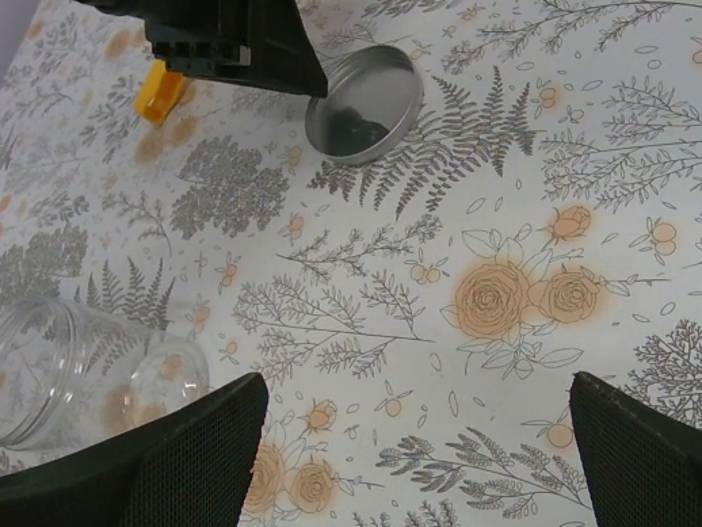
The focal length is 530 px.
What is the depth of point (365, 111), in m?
0.359
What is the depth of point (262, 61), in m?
0.305
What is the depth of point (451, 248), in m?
0.298
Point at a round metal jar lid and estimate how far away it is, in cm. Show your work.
Pixel: (369, 111)
Endpoints: (329, 157), (404, 54)
Size in pixels = sqrt((404 - 329)**2 + (157 - 54)**2) = 127 px
Actual size ~ 8.5 cm
Depth = focal length * actual size / size in pixels = 530 * 8.5 / 127 = 35.5 cm
